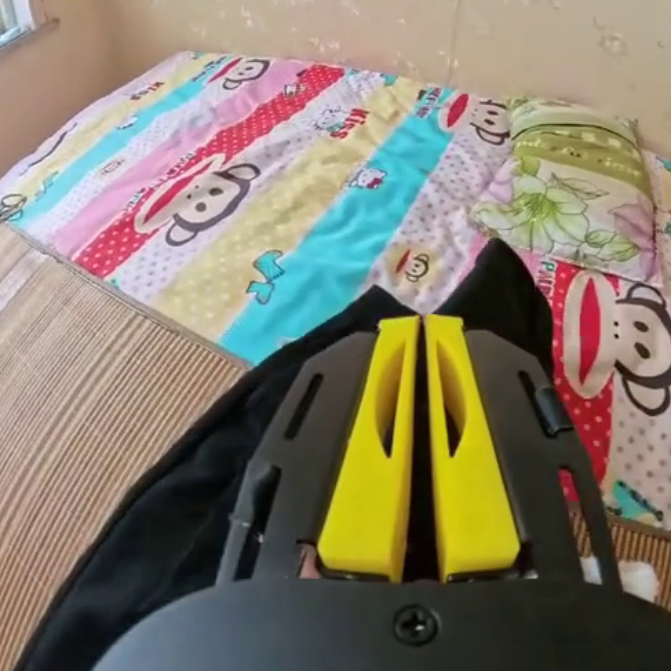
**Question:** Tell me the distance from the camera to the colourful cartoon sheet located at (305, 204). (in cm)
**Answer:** approximately 58 cm

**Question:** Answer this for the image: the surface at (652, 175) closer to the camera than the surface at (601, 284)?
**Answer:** no

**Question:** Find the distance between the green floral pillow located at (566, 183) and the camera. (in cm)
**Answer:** approximately 51 cm

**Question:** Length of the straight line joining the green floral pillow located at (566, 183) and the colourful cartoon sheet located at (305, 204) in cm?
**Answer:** approximately 42 cm

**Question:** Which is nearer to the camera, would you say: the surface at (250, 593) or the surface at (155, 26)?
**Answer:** the surface at (250, 593)

